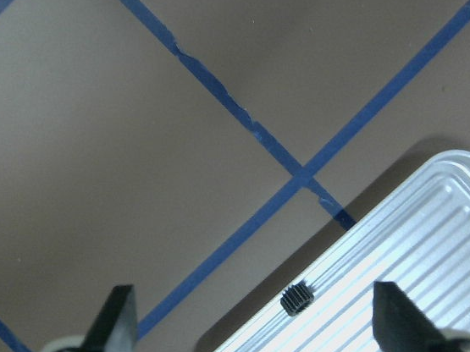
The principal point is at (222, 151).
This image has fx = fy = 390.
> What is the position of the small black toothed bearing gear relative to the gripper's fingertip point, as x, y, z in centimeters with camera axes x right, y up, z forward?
(3.9, -4.1, 10.5)
